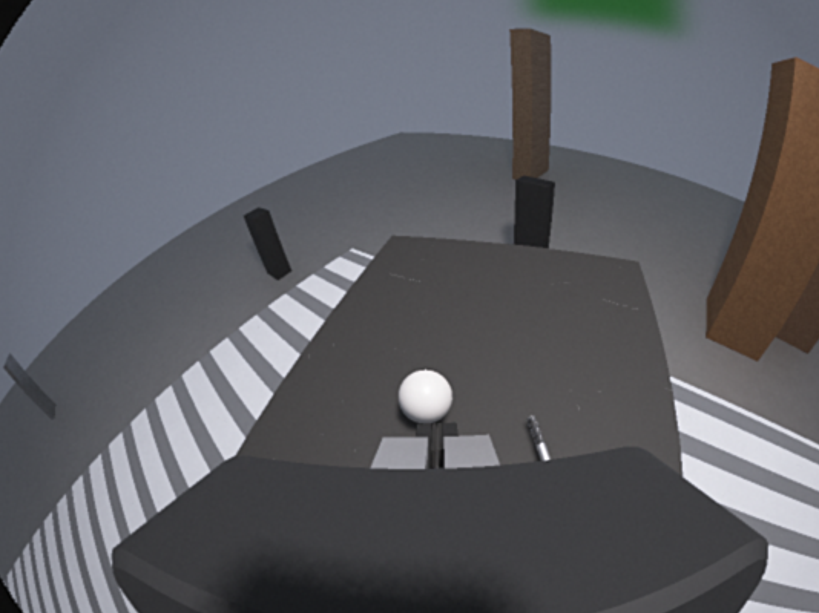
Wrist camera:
Getting the fingertips onto the bolt at pixel (539, 439) requires moving 8 centimeters right, 4 centimeters down and 8 centimeters forward.
Projected onto the approach axis, the distance from the fingertips to the ball at pixel (425, 397) comes to 9 centimeters.
The distance between the lens and point (235, 356) is 33 centimeters.
In this image, point (207, 371) sits on the gripper's left.
Point (493, 431) has a depth from the camera of 25 centimeters.
The forward distance from the fingertips along the tool axis to point (207, 371) is 17 centimeters.
To grasp point (493, 431), the jaws have to slide right.
